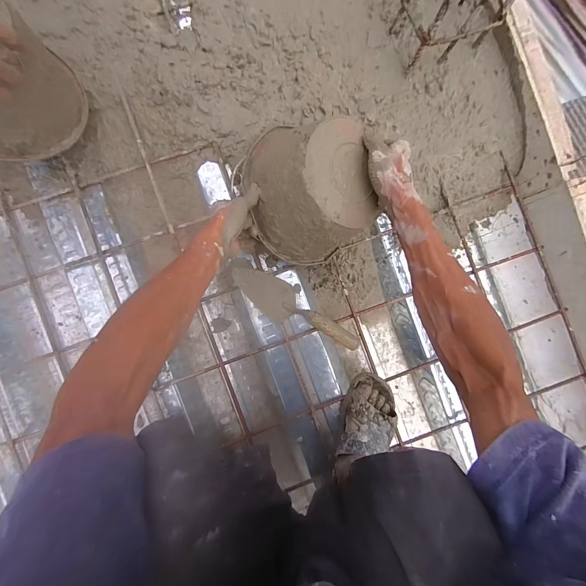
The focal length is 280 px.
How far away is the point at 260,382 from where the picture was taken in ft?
2.16

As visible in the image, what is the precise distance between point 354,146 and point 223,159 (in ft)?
1.01

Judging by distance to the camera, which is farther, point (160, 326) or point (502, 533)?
point (160, 326)

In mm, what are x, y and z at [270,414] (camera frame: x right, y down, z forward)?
(-53, 282, 660)

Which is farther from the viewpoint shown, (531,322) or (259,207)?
(531,322)

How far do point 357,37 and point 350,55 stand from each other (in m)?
0.04

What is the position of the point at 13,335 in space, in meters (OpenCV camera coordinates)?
(-0.628, 0.096, 0.637)

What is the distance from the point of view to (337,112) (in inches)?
23.77

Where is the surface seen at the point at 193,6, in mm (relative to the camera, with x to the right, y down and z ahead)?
(-211, -610, 605)

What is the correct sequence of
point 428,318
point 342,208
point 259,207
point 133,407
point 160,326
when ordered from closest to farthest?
point 133,407 → point 160,326 → point 428,318 → point 342,208 → point 259,207

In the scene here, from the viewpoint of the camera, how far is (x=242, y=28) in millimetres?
602

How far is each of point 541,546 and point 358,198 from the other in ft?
1.29

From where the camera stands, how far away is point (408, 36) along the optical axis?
23.37 inches

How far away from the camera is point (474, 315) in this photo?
332 mm

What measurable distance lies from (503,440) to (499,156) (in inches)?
25.33

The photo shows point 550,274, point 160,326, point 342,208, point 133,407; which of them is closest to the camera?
point 133,407

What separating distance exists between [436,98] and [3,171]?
94.5cm

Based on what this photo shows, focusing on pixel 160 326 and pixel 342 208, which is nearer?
pixel 160 326

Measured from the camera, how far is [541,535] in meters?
0.18

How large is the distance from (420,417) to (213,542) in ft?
1.95

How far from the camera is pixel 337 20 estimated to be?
0.59 metres

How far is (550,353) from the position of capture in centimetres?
65.3

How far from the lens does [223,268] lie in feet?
2.19
